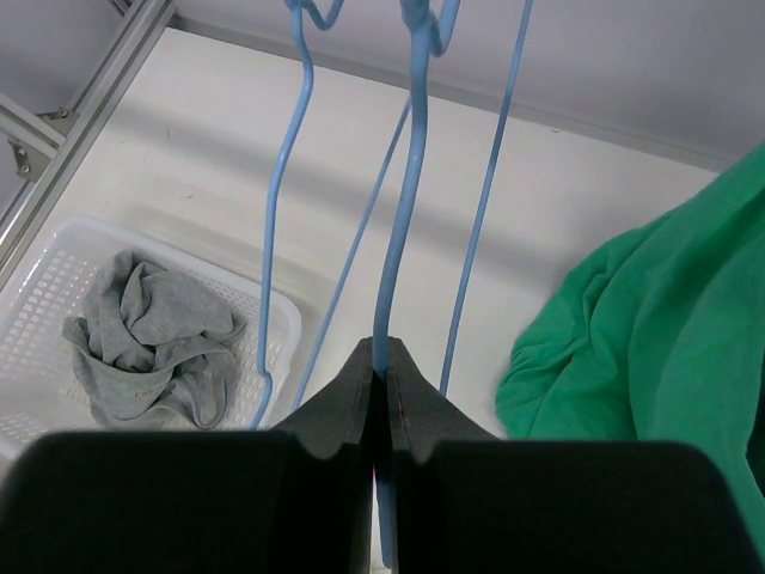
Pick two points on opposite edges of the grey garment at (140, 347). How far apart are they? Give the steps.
Physical span ≈ 18.5 cm
Endpoints: (75, 318), (233, 389)
Span in the image = √((233 − 75)² + (389 − 318)²) = 173 px
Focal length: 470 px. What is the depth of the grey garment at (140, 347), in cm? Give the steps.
Depth = focal length × physical span / span in the image = 470 × 18.5 / 173 = 50.3 cm
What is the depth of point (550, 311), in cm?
51.3
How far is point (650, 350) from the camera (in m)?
0.379
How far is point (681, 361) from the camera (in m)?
0.307
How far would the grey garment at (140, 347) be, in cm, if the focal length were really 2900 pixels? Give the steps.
Depth = focal length × physical span / span in the image = 2900 × 18.5 / 173 = 310.1 cm
